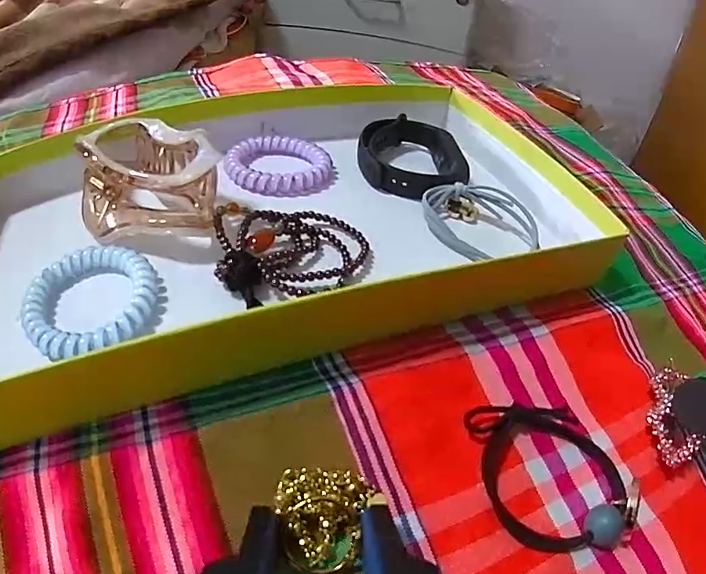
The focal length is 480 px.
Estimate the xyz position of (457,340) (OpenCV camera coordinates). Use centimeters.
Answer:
(3.8, 1.9, 17.1)

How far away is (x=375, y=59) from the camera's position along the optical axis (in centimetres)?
85.7

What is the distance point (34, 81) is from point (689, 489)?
0.625 meters

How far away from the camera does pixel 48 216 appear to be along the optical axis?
199 mm

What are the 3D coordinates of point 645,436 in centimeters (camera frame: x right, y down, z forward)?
(11.6, 5.1, 15.7)

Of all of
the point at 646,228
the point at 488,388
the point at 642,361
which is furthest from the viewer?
the point at 646,228

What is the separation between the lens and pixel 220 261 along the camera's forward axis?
6.76 inches

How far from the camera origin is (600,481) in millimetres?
140

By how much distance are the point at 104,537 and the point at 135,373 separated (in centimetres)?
4.7

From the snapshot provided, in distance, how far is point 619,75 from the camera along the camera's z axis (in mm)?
1146

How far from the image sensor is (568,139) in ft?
1.137

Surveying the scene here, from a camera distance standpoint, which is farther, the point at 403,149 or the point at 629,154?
the point at 629,154

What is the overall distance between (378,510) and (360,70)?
33.5cm

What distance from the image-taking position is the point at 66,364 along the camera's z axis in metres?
0.107

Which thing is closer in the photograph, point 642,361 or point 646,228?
point 642,361

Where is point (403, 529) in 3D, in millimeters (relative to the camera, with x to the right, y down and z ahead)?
(15, 66, 120)

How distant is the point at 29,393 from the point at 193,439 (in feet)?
0.164

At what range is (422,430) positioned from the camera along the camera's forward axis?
0.466 ft

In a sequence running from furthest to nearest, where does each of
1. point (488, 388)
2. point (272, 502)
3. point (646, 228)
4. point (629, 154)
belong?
point (629, 154) > point (646, 228) > point (488, 388) > point (272, 502)

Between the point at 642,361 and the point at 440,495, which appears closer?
the point at 440,495

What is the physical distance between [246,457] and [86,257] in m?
0.106

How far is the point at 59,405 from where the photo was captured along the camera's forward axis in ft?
0.376

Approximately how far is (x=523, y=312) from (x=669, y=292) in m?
0.114
